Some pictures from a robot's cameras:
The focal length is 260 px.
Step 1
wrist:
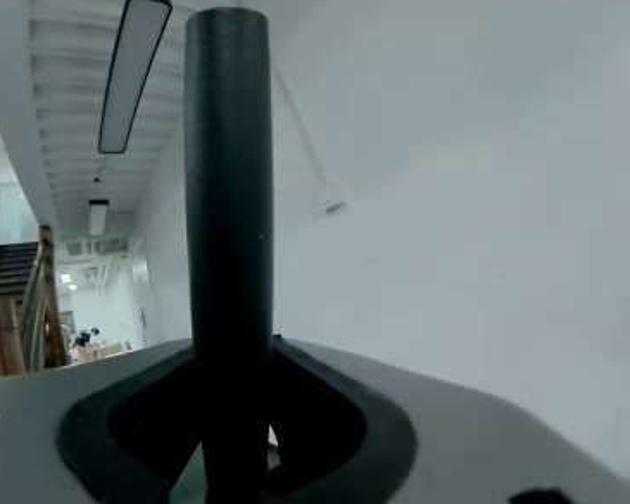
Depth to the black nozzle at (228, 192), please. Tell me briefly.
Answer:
Estimated at 7.7 cm.
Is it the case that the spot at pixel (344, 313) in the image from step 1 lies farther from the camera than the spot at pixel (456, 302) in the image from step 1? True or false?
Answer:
true
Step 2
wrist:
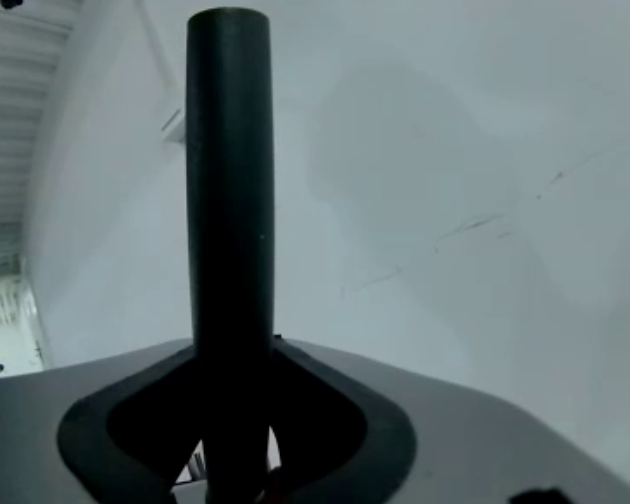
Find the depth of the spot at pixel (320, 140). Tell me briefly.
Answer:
Looks like 33.6 cm.
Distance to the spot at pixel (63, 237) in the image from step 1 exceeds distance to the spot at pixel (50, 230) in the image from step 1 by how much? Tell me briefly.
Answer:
Around 70.1 cm, I think.
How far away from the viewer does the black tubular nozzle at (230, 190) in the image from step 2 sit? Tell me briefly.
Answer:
The depth is 7.8 cm.
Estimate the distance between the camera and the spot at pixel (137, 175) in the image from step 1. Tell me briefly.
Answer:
It's about 233.6 cm away.
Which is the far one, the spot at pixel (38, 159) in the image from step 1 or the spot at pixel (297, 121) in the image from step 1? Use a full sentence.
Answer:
The more distant is the spot at pixel (38, 159) in the image from step 1.
